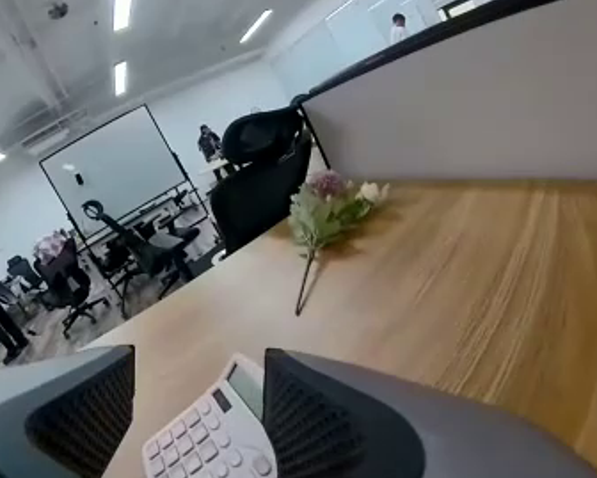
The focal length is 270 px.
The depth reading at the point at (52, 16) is 1.21 metres.
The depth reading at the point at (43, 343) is 2.08 metres.
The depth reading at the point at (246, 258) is 0.56 metres.
